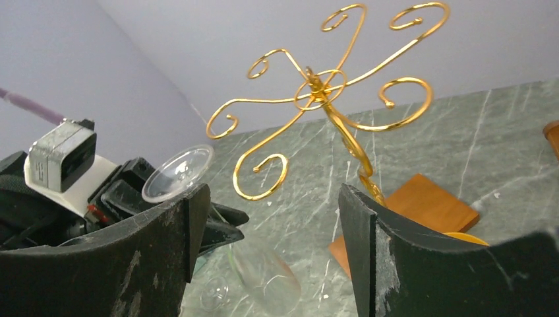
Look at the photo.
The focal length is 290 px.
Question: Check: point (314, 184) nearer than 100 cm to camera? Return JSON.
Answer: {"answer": true}

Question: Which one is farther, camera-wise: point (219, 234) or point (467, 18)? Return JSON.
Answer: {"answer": "point (467, 18)"}

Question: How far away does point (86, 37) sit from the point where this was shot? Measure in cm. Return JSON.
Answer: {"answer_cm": 70.0}

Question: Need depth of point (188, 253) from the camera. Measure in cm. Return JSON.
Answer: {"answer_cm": 11.8}

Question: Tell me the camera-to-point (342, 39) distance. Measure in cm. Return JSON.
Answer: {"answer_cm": 60.4}

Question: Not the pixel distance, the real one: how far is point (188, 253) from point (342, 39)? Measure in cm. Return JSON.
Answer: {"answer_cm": 58.8}

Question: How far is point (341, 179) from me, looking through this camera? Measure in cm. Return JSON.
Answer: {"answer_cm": 61.6}

